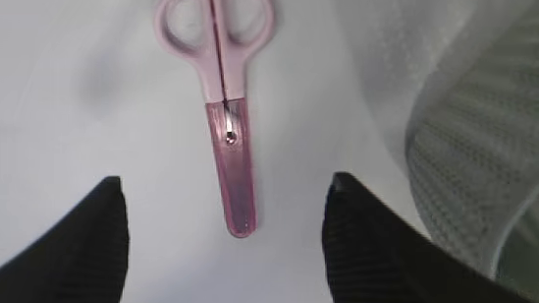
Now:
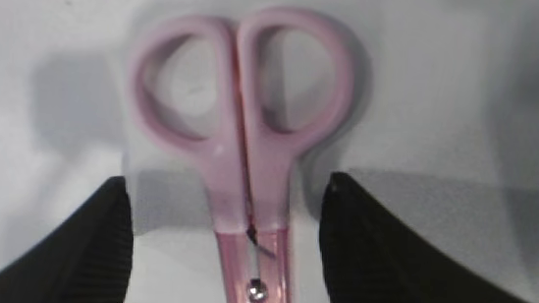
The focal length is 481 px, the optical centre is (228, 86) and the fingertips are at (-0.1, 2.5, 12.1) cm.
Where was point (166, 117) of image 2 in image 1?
[175, 39]
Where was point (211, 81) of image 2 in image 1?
[199, 20]
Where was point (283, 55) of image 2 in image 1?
[235, 6]
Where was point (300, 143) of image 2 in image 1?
[250, 49]
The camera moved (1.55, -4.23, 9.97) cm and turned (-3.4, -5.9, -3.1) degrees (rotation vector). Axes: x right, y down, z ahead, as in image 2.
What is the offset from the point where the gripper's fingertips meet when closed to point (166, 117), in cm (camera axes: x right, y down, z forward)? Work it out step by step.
Match in image 1: (175, 39)
Lens distortion: small
Without the rotation = (175, 39) rotated by (3.4, 5.9, 3.1) degrees = (228, 9)
Disparity in y = 9 − 117 = -108 px
Pixels from centre = 9 − 86 = -77 px
Depth = (focal length × move down − pixels from centre × move ahead) ÷ disparity = (481 × (-4.23) − (-77) × 9.97) ÷ (-108) = (-2034.63 − (-767.69)) ÷ (-108) = -1266.94 ÷ (-108) = 11.7 cm
Right of the camera = (x − centre x) × depth ÷ focal length = (166 − 228) × 11.7 ÷ 481 = -1.5 cm
Down from the camera = (y − centre y) × depth ÷ focal length = (117 − 86) × 11.7 ÷ 481 = 0.8 cm
Offset = (right, down, depth) − fingertips = (-1.5, 0.8, 11.7) − (-0.1, 2.5, 12.1) = (-1.4, -1.7, -0.4) cm
Is that point where the fingertips would close? maybe
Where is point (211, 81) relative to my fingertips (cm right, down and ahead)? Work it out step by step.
Match in image 1: (199, 20)
Lens distortion: small
Without the rotation = (199, 20) rotated by (3.4, 5.9, 3.1) degrees = (253, -9)
Disparity in y = -9 − 81 = -90 px
Pixels from centre = -9 − 86 = -95 px
Depth = (focal length × move down − pixels from centre × move ahead) ÷ disparity = (481 × (-4.23) − (-95) × 9.97) ÷ (-90) = (-2034.63 − (-947.15)) ÷ (-90) = -1087.48 ÷ (-90) = 12.1 cm
Right of the camera = (x − centre x) × depth ÷ focal length = (211 − 228) × 12.1 ÷ 481 = -0.4 cm
Down from the camera = (y − centre y) × depth ÷ focal length = (81 − 86) × 12.1 ÷ 481 = -0.1 cm
Offset = (right, down, depth) − fingertips = (-0.4, -0.1, 12.1) − (-0.1, 2.5, 12.1) = (-0.3, -2.6, 0.0) cm
Is that point where the fingertips would close? no
